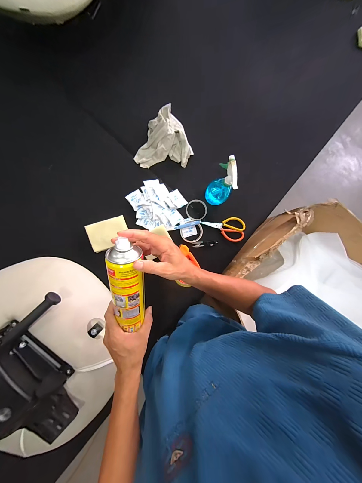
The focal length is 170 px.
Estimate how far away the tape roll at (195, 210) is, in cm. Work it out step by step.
Edge pixels: (185, 210), (207, 210)
Physical size across the view ≈ 8.7 cm
Apparent size = 207 − 185 = 22 px
Depth = focal length × physical size / apparent size = 170 × 8.7 / 22 = 67.2 cm
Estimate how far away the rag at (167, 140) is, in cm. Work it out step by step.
Edge pixels: (170, 103), (141, 167)
Physical size across the view ≈ 27.3 cm
Apparent size = √((170 − 141)² + (167 − 103)²) = 70 px
Depth = focal length × physical size / apparent size = 170 × 27.3 / 70 = 66.3 cm
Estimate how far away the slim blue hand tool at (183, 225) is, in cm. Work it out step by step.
Edge pixels: (170, 228), (201, 222)
Physical size across the view ≈ 12.0 cm
Apparent size = √((201 − 170)² + (228 − 222)²) = 32 px
Depth = focal length × physical size / apparent size = 170 × 12.0 / 32 = 63.8 cm
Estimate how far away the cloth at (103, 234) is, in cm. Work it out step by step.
Edge pixels: (89, 240), (127, 227)
Physical size across the view ≈ 14.7 cm
Apparent size = √((127 − 89)² + (240 − 227)²) = 40 px
Depth = focal length × physical size / apparent size = 170 × 14.7 / 40 = 62.5 cm
